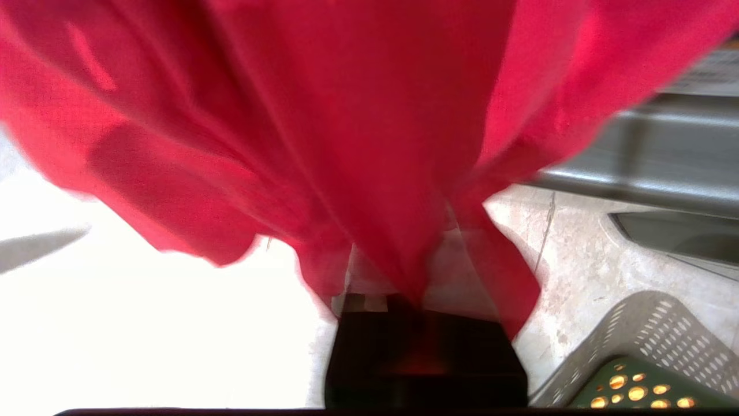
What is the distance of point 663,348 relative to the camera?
0.51m

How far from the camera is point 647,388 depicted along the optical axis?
440 mm

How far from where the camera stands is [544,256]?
0.53 meters

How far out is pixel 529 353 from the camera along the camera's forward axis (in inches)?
21.20
